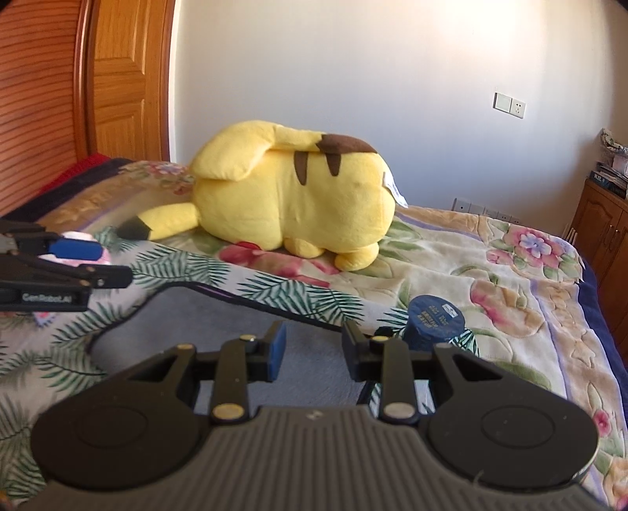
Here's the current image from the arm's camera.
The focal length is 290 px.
Looking at pixel x=531, y=173 and pixel x=323, y=155, the one further back is pixel x=531, y=173.
Pixel x=145, y=293 sits 359 mm from the camera.
Along the camera's viewing axis, pixel x=145, y=103 is 1325 mm out.
Pixel x=323, y=83 sits 1283 mm from the camera.
